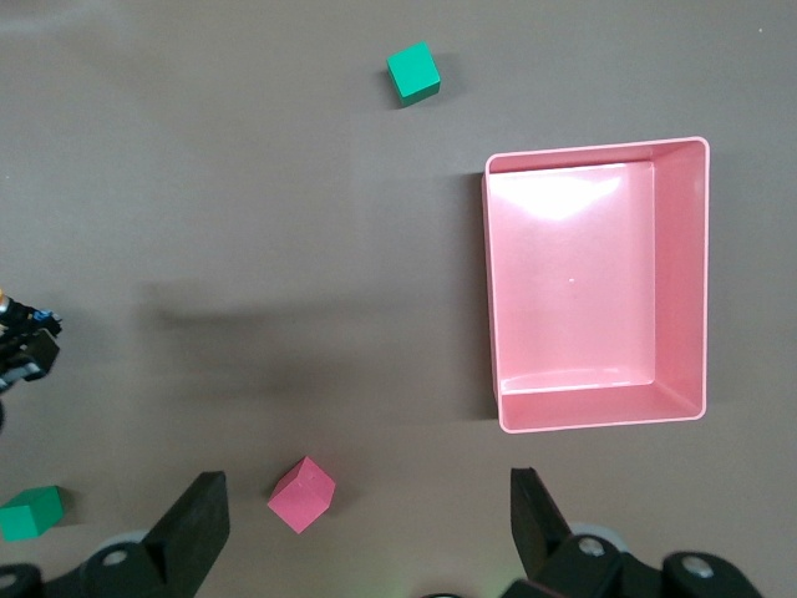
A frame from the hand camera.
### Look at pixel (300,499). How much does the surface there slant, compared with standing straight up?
89°

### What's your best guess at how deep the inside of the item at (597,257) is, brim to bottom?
9.0 cm

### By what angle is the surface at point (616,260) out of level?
0°

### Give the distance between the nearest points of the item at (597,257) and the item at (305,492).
24.6 cm

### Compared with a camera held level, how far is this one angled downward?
81°

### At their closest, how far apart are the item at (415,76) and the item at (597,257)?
10.4 cm

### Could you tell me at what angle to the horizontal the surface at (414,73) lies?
1°

